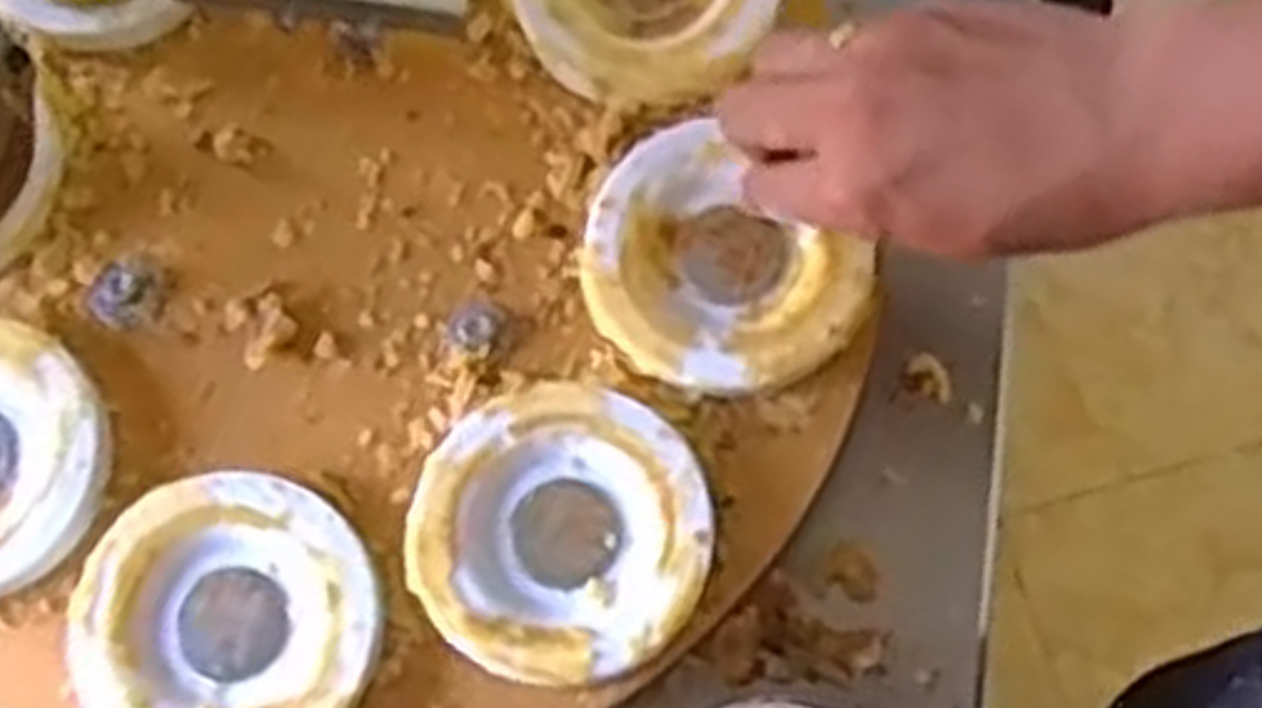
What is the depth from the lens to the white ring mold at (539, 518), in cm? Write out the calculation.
Edges: (402, 539), (715, 539)
Real size parallel to the image plane ≈ 10.5 cm
Size in pixels = 715 - 402 = 313 px
Focal length ≈ 1680 px
Distance = focal length · real size / size in pixels = 1680 · 10.5 / 313 = 56.4 cm
